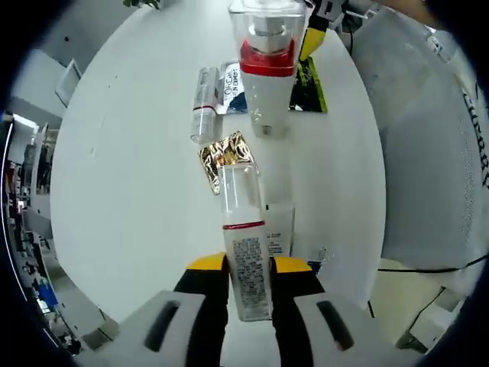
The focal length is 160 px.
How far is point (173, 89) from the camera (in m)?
0.232
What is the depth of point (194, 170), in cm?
21.2
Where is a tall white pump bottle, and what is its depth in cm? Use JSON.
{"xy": [265, 76], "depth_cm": 8.7}
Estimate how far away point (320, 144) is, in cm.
19.6
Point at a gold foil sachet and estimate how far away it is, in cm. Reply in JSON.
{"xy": [224, 157], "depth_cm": 20.7}
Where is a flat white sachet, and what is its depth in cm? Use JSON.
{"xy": [280, 228], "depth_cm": 18.1}
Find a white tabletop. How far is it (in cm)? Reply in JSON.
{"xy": [122, 176], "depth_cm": 22.9}
